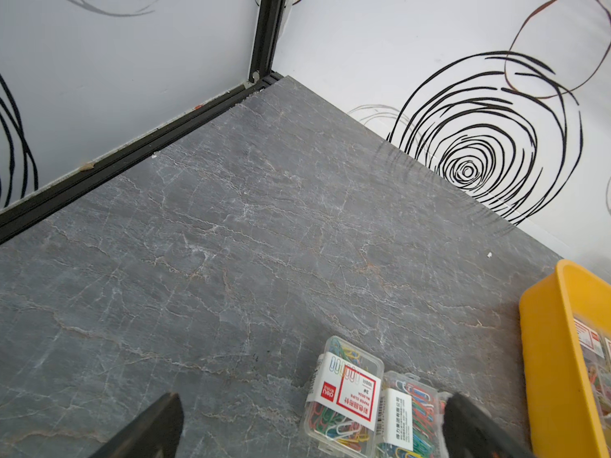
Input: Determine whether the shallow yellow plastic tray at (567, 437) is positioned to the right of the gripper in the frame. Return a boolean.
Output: True
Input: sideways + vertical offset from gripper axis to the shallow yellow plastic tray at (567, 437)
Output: Right: 0.211m, down: 0.146m.
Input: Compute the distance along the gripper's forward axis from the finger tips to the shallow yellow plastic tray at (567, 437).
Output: 0.073m.
